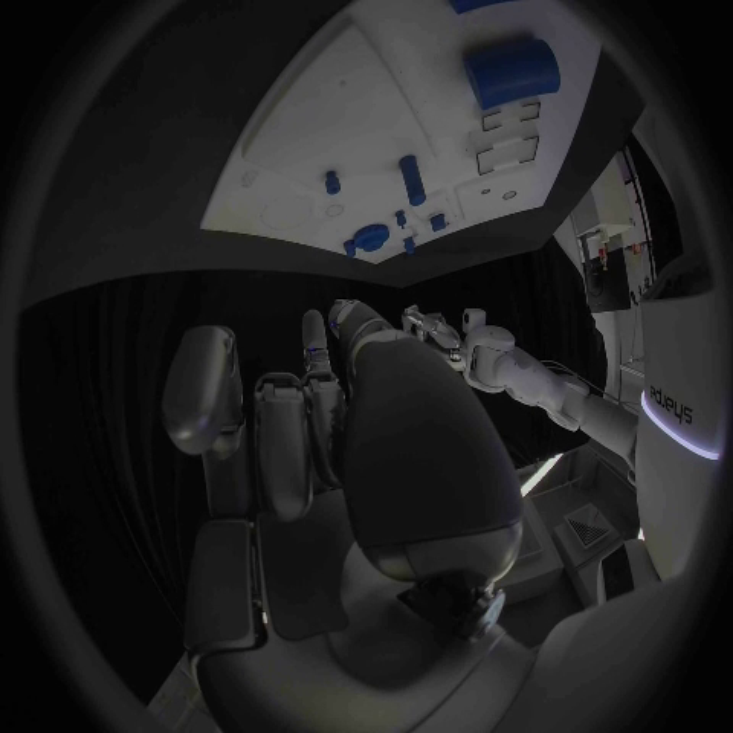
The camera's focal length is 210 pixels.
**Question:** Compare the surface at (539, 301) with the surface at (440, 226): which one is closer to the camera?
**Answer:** The surface at (440, 226).

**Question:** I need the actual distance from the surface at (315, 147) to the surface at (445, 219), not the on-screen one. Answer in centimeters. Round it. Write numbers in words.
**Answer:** Twenty-five centimetres.

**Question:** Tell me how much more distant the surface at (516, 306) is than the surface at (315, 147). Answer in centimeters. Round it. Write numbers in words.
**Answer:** Eighty-three centimetres.

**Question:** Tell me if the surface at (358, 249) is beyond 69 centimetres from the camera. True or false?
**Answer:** False.

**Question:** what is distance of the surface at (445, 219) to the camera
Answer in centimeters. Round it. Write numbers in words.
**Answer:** Twenty-nine centimetres.

